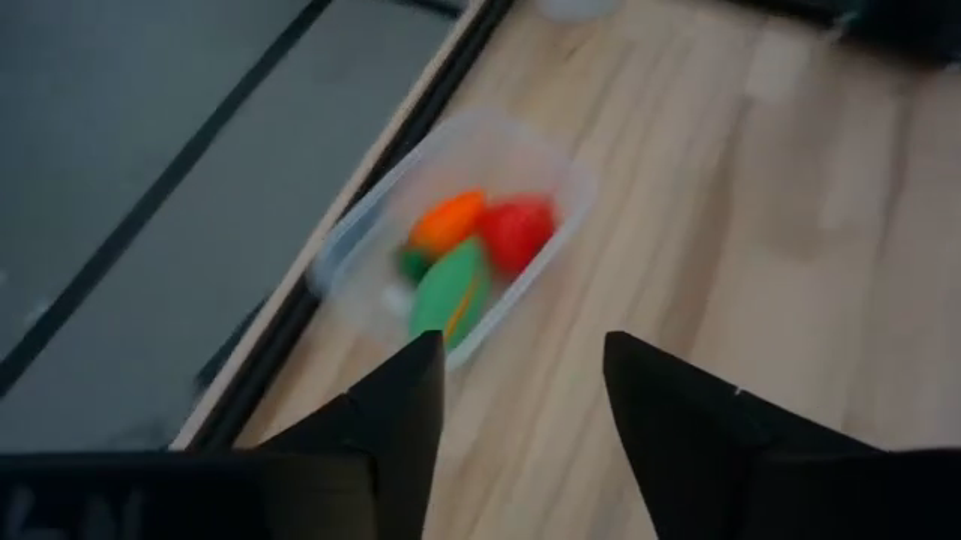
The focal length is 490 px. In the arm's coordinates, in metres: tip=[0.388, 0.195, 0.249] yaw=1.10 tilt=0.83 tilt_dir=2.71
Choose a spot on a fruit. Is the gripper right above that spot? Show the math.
Fruit: at (518, 222)
Where the gripper would land: (516, 471)
Gap right in the picture ≈ 0.006 m
Gap up in the picture ≈ 0.161 m
Picture right, in the arm's axes = (cos(yaw), sin(yaw)) = (cos(1.10), sin(1.10)) = (0.454, 0.891)
Picture up, in the arm's axes = (-sin(yaw), cos(yaw)) = (-0.891, 0.454)
Move = gap right × picture right + gap up × picture up = 0.006 × (0.454, 0.891) + 0.161 × (-0.891, 0.454) = (-0.141, 0.078) m
Goal = tip + move = (0.388, 0.195) + (-0.141, 0.078) = (0.247, 0.273) m
Length of the move = √((-0.141)² + 0.078²) = 0.161 m
Lined up (within 0.02 m)? 0.161 ≥ 0.02, so no
